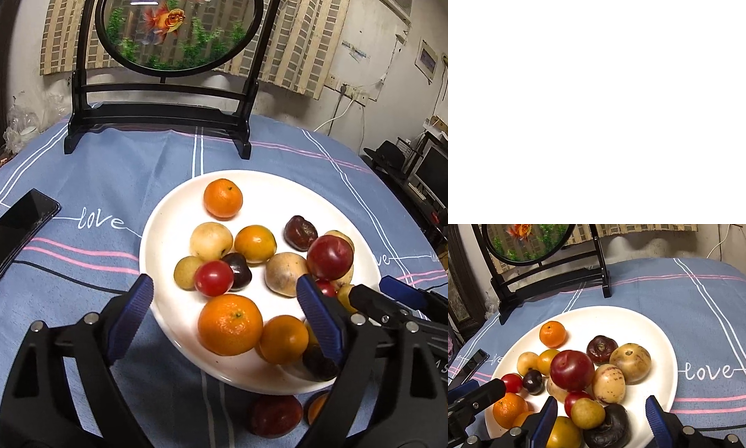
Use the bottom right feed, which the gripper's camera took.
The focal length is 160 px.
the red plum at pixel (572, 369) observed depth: 134 millimeters.
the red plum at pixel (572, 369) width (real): 40 millimeters.
